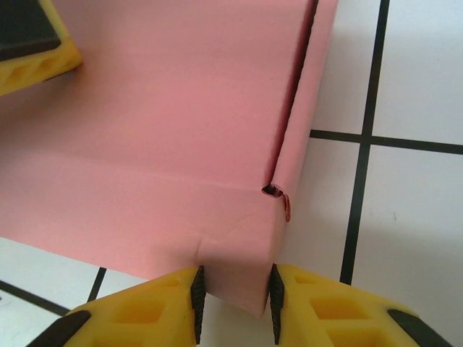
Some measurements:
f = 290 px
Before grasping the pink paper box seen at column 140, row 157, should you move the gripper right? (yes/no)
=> No.
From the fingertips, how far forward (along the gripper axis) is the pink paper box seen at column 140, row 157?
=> That'd be 3 centimeters.
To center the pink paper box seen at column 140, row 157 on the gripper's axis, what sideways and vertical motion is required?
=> Shift 4 centimeters to the left and 3 centimeters up.
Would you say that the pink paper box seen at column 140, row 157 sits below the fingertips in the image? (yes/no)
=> No.
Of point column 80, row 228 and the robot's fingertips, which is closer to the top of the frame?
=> Point column 80, row 228 is nearer the top of the frame than the robot's fingertips.
